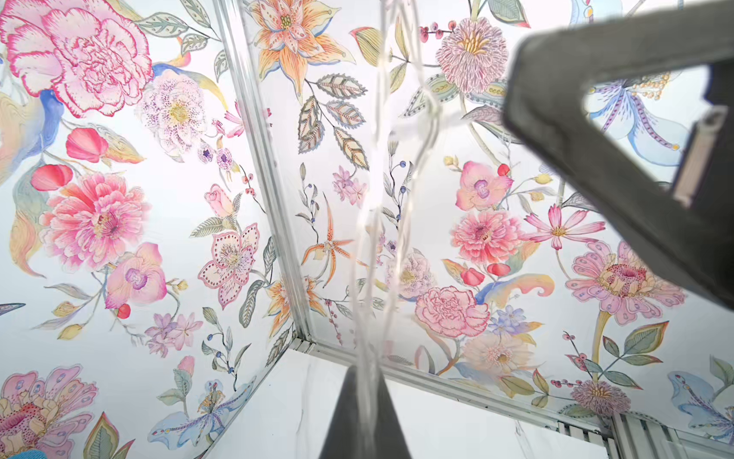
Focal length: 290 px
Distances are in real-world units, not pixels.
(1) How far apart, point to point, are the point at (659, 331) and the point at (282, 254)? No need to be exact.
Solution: 30 inches
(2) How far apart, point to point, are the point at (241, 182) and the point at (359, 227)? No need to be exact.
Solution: 11 inches
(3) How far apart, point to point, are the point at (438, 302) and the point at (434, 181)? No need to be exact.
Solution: 10 inches
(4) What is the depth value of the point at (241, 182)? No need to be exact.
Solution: 25 inches
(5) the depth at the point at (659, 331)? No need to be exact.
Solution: 19 inches
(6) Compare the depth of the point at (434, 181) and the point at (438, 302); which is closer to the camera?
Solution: the point at (434, 181)
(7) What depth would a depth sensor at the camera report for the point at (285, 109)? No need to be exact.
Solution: 24 inches
